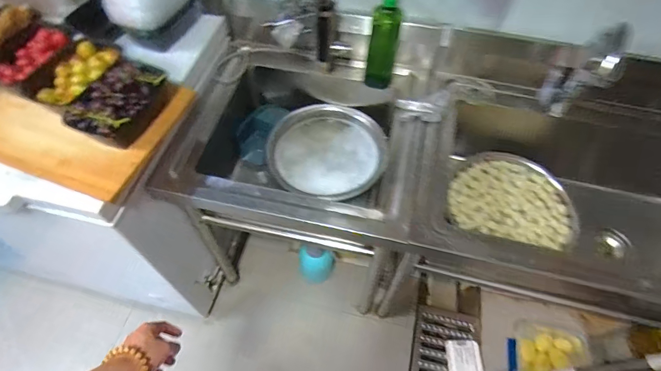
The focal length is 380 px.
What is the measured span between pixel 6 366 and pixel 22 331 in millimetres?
139

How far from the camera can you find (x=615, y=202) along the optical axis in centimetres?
137.6

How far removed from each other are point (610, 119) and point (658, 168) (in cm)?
22.0

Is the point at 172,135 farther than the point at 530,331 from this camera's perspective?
No

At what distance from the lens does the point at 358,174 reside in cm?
112.9

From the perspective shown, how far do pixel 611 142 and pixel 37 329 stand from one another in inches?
93.84

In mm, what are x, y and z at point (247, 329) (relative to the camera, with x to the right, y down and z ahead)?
(-341, 590, 1562)

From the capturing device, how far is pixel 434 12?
1.046 m

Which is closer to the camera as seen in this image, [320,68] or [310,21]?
[310,21]

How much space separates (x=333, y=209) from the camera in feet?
3.153

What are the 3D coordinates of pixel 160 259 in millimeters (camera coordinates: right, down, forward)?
(-530, 233, 1196)

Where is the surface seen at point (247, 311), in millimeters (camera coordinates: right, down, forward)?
(-343, 522, 1586)

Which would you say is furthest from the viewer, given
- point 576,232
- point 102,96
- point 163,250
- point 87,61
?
point 163,250

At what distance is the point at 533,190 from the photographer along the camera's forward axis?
112.8cm

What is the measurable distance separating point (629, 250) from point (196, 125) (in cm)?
130.3

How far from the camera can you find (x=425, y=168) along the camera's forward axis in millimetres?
932

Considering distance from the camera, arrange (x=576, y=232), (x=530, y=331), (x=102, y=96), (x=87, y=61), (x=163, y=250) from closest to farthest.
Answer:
(x=102, y=96) → (x=87, y=61) → (x=576, y=232) → (x=163, y=250) → (x=530, y=331)

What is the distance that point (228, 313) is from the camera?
5.154ft

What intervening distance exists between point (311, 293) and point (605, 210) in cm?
116.4

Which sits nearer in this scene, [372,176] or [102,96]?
[102,96]

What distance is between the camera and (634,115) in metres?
1.285

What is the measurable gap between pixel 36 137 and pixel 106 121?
1.301 ft

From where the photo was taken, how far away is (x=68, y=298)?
161.7 centimetres
